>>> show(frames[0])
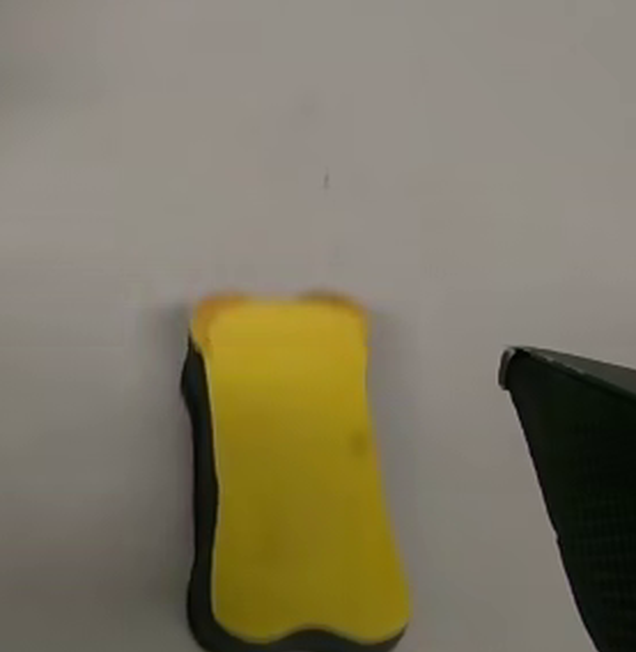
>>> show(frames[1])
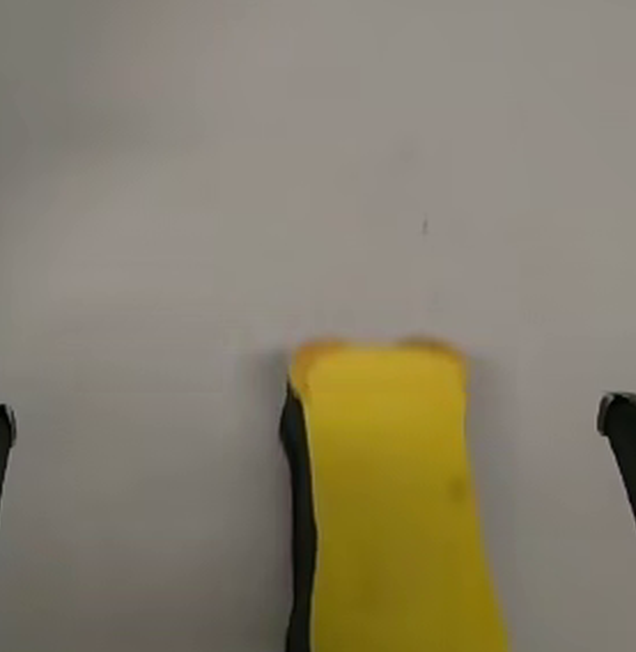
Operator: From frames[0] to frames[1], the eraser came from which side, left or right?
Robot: Left
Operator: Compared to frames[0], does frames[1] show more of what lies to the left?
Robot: Yes
